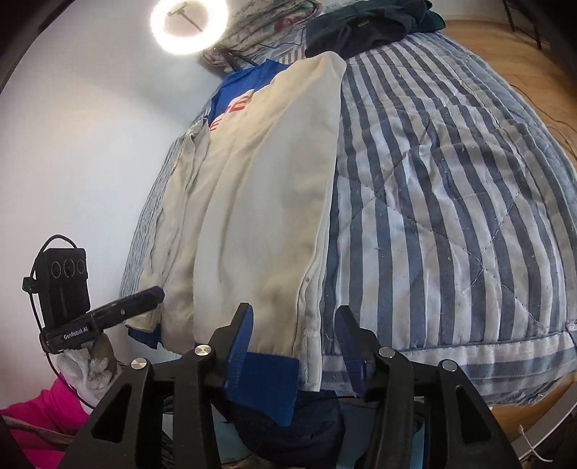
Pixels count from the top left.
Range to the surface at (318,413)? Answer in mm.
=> 348
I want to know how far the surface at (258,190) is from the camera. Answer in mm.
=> 235
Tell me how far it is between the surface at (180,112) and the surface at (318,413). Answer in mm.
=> 1271
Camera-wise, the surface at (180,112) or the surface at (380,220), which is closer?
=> surface at (380,220)
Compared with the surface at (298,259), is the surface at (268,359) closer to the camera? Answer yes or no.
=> Yes.
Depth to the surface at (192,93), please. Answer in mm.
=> 908
